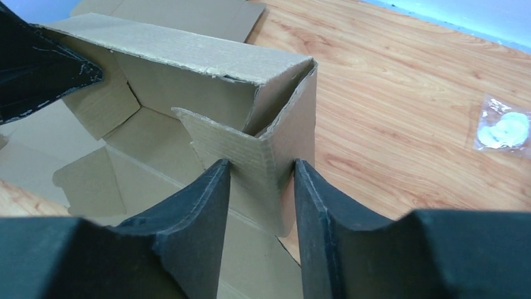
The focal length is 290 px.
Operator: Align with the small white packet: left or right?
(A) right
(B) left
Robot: A
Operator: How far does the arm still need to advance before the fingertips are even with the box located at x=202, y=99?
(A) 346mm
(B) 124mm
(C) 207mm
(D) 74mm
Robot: D
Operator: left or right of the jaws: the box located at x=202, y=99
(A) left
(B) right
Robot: A
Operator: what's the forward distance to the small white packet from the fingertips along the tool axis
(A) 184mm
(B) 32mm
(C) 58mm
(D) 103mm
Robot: A
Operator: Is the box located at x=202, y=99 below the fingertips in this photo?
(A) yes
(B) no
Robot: B
